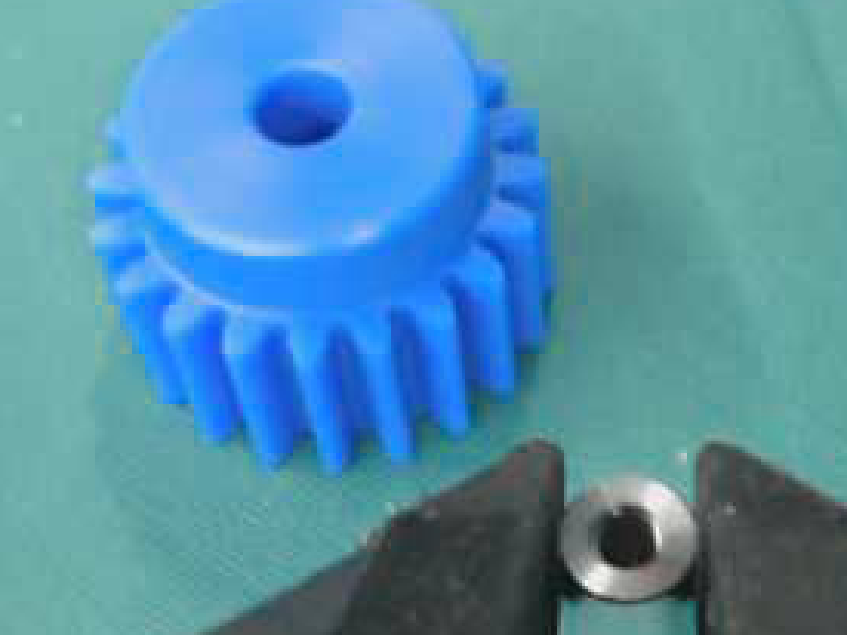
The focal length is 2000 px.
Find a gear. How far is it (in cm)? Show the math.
Position in the image: (318, 235)
Opposite edges: (93, 241), (548, 207)
Size in the image = √((548 − 93)² + (241 − 207)²) = 456 px
Physical size ≈ 6.4 cm
Distance from the camera = focal length × physical size ÷ size in the image = 2000 × 6.4 ÷ 456 = 28.1 cm
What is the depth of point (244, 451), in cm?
29.5
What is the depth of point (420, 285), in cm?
27.3
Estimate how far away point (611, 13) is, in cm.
33.8
